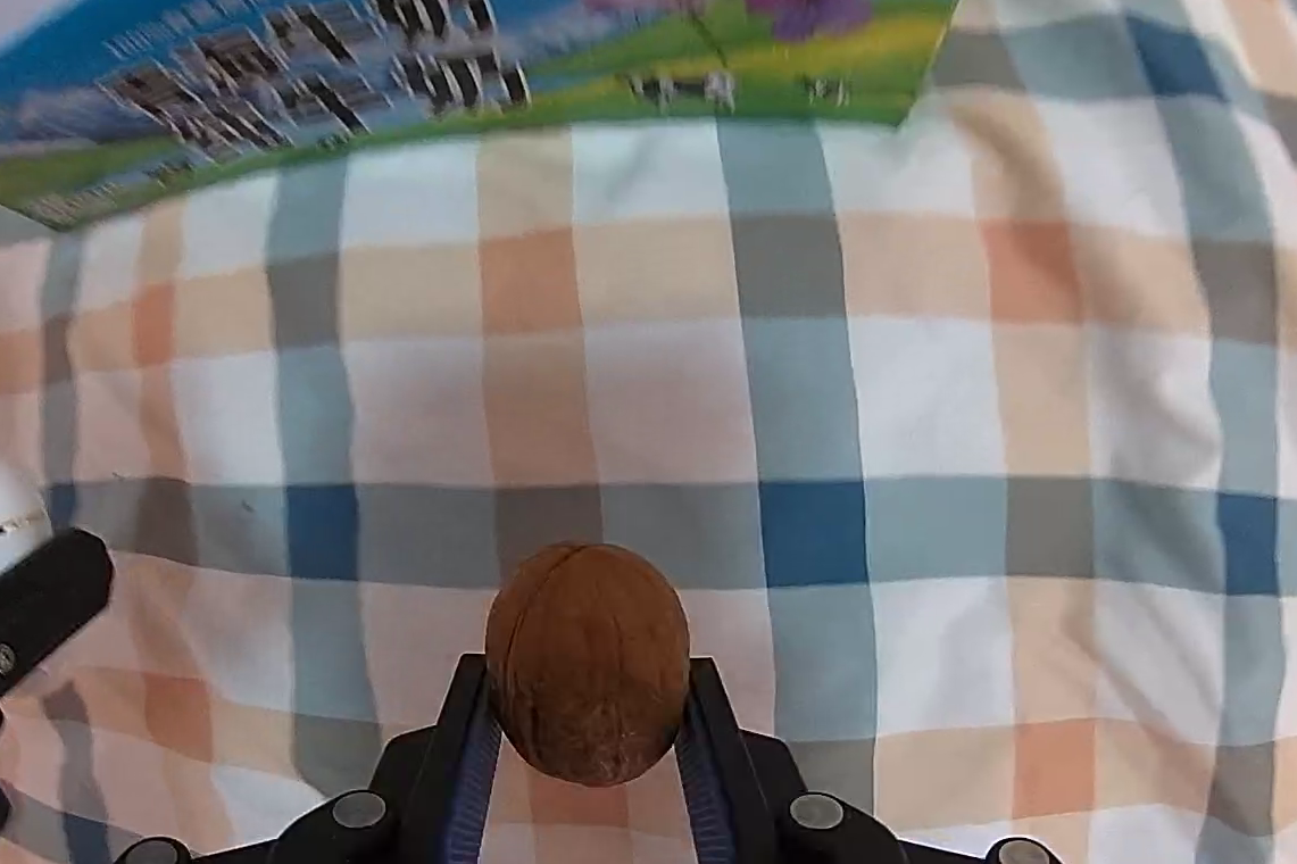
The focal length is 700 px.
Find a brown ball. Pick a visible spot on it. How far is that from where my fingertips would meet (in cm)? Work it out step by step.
Where the fingertips would meet: at (590, 686), depth ~ 12.9 cm
Brown ball: at (587, 630), depth ~ 10.9 cm
Ahead = object depth - fingertip depth = 10.9 - 12.9 = -2.0 cm
Right of the fingertips ~ -0.1 cm
Down from the fingertips ~ -1.5 cm
Distance = sqrt(ahead**2 + right**2 + down**2) = sqrt((-2.0)**2 + (-0.1)**2 + (-1.5)**2) = 2.5 cm
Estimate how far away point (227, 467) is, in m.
0.204
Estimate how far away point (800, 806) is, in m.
0.079
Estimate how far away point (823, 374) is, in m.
0.176
